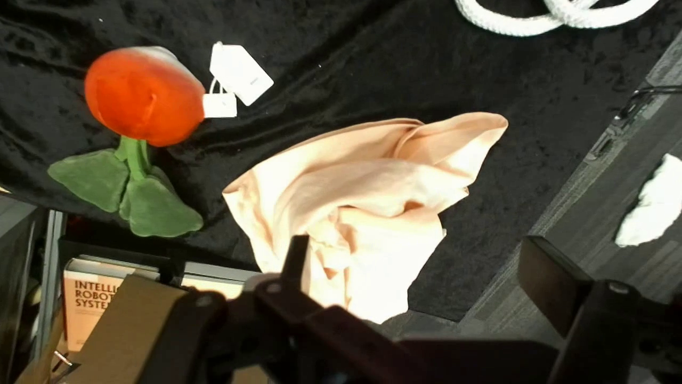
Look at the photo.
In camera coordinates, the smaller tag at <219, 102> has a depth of 0.33 m.
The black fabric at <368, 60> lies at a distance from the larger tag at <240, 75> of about 0.11 m.
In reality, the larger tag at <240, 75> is 0.04 m wide.
